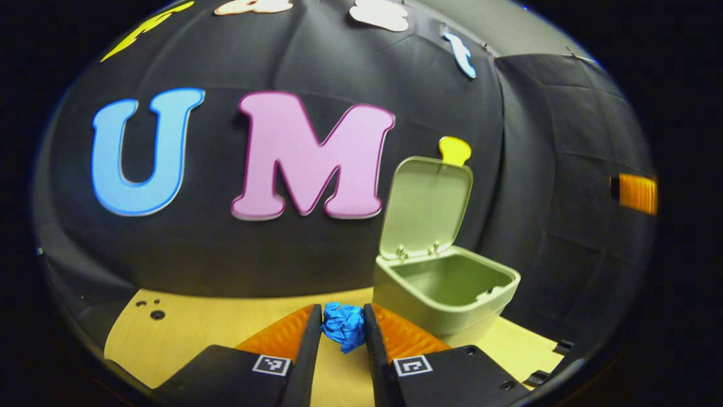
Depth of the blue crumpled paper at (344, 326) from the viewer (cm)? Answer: approximately 11.6 cm
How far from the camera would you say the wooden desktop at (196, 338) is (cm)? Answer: approximately 26.5 cm
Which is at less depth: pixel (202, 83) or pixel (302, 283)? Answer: pixel (202, 83)
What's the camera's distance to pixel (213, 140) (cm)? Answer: approximately 30.6 cm
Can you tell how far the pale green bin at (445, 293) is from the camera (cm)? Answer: approximately 38.9 cm
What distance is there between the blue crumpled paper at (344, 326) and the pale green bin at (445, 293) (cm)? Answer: approximately 35.7 cm
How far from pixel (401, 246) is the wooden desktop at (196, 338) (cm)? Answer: approximately 53.1 cm
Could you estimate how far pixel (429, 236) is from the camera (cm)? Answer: approximately 37.6 cm
